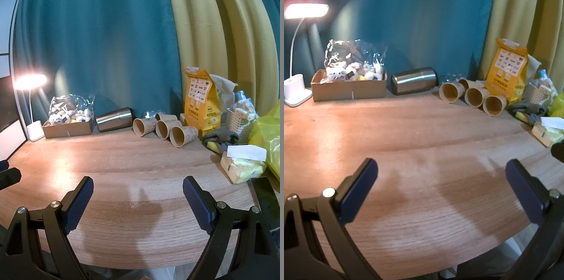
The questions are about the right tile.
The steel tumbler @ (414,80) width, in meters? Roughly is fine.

Somewhere near 0.08 meters.

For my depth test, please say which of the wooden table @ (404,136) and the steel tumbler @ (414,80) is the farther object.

The more distant is the steel tumbler.

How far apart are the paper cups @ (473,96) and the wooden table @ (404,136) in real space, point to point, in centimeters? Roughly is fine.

31 centimeters

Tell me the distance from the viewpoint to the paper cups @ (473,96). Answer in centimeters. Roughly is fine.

55 centimeters.

